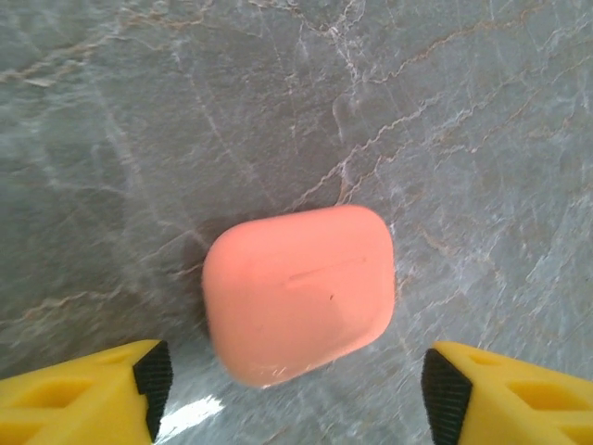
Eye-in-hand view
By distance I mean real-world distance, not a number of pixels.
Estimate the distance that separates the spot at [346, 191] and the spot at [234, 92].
2 in
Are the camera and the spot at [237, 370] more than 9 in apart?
nope
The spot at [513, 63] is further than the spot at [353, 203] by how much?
2 in
